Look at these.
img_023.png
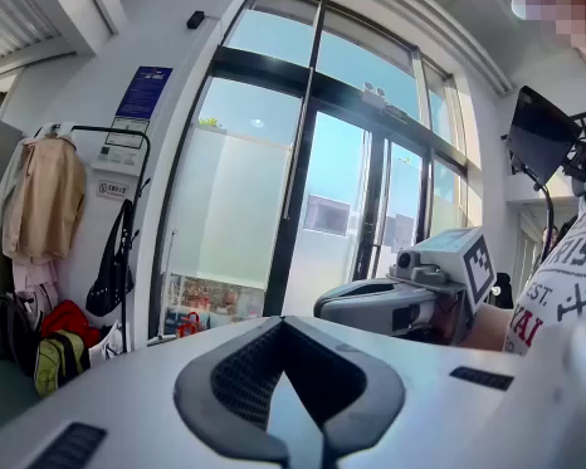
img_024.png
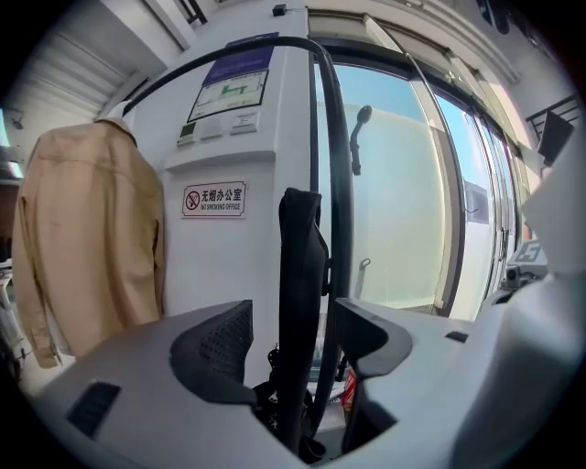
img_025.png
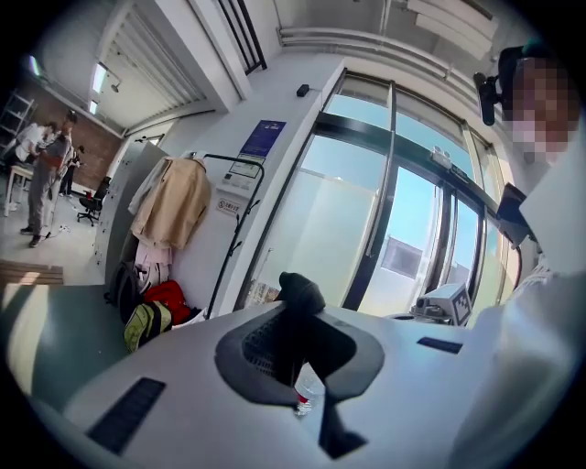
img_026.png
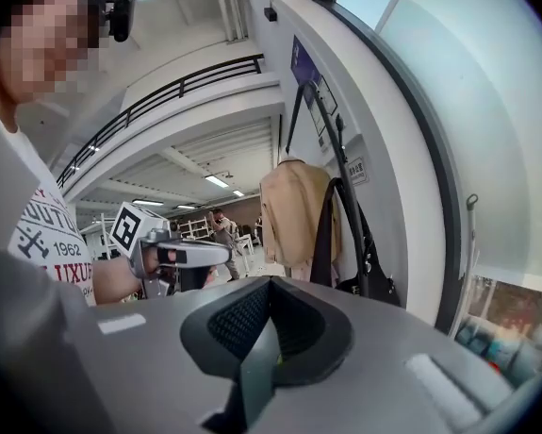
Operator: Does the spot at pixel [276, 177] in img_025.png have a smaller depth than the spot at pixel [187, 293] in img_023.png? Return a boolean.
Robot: True
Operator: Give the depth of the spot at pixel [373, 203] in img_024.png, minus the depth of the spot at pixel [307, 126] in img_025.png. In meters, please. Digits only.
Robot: -0.59
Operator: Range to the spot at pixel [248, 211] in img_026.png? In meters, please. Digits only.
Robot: 5.77
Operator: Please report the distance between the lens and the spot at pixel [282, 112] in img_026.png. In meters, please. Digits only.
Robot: 1.63
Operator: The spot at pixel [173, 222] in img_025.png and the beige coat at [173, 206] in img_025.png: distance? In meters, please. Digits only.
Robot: 0.14
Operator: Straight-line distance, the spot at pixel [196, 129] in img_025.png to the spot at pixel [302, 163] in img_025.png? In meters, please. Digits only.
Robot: 1.60
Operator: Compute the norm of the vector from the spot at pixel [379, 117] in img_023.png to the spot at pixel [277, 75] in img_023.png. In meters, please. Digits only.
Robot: 1.16
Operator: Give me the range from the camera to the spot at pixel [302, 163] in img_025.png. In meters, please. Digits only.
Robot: 1.47
